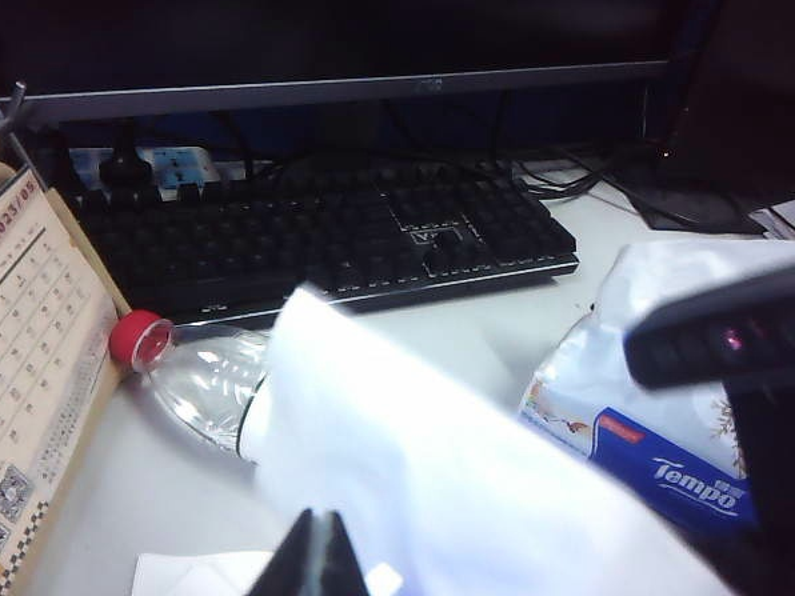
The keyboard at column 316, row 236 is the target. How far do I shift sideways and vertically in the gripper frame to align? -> 0.041 m to the left and 0.113 m down
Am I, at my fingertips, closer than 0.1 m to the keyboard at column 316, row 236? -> No
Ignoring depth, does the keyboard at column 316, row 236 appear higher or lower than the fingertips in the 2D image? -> Higher
